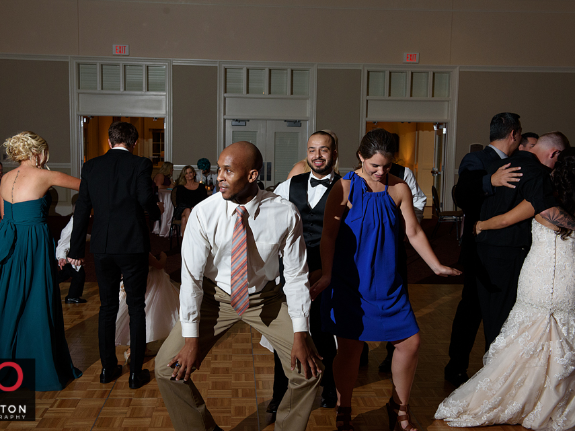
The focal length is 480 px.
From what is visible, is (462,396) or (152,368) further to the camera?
(152,368)

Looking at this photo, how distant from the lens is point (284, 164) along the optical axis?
1125 centimetres

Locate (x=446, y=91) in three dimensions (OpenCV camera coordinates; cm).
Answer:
(361, -283, 1105)

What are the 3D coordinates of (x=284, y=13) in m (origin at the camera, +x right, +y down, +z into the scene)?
(-0.07, -4.40, 10.49)

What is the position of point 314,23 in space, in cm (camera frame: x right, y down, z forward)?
(59, -420, 1055)

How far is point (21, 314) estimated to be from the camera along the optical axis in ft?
9.13

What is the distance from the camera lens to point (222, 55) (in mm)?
10508

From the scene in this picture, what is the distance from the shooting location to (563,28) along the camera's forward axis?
35.7 ft

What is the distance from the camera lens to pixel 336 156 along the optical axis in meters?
2.81

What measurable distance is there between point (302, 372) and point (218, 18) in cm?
993

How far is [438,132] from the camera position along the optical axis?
11282 mm

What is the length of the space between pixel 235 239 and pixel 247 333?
220 cm

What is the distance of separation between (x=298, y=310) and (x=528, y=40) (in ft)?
37.0

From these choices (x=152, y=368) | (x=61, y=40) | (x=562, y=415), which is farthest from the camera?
(x=61, y=40)

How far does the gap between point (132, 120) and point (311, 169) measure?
580 inches

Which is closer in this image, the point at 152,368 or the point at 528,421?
the point at 528,421

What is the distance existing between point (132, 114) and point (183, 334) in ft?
31.6

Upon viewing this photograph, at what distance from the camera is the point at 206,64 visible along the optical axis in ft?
34.4

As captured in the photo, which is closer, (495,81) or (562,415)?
(562,415)

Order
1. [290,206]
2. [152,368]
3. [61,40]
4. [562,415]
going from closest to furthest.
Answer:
[290,206]
[562,415]
[152,368]
[61,40]

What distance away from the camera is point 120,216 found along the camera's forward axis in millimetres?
2722

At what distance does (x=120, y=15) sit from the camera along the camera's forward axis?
33.6 feet

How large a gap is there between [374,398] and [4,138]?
416 inches
